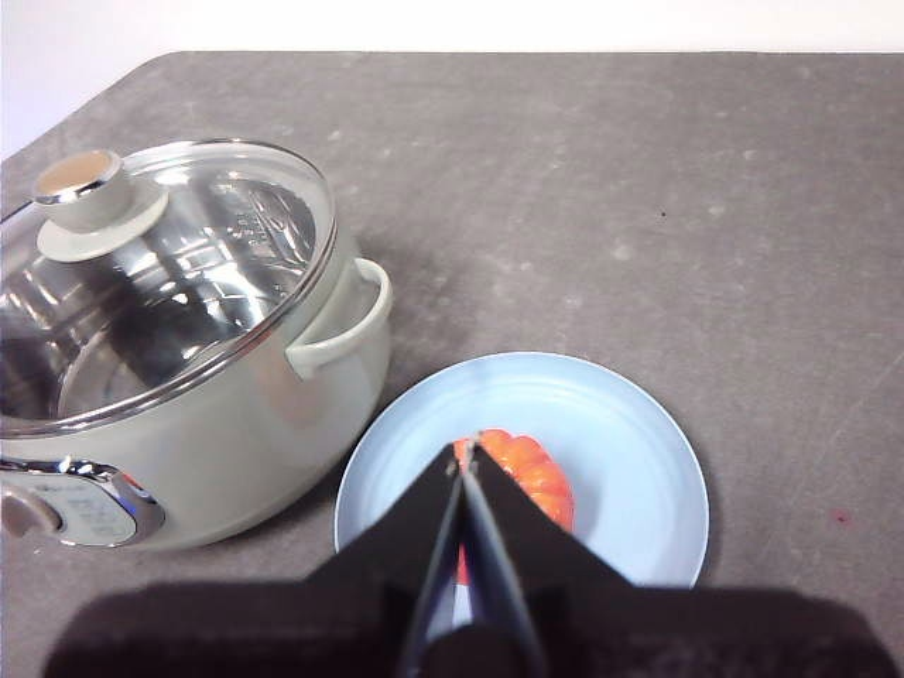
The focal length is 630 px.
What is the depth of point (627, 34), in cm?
71.5
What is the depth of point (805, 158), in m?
0.535
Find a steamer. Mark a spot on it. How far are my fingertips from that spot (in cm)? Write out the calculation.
Where the fingertips would meet: at (462, 460), depth ≈ 13.4 cm
Steamer: at (269, 408), depth ≈ 31.9 cm
Ahead = object depth - fingertip depth = 31.9 - 13.4 = 18.5 cm
Right of the fingertips ≈ -9.7 cm
Down from the fingertips ≈ 1.0 cm
Straight-line distance = √(ahead² + right² + down²) = √(18.5² + (-9.7)² + 1.0²) = 20.9 cm
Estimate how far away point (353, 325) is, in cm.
34.7
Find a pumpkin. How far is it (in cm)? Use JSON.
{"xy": [527, 472], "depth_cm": 31.8}
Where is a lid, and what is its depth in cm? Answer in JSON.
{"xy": [170, 277], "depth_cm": 44.3}
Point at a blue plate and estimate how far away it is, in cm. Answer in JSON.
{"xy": [623, 451], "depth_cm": 37.5}
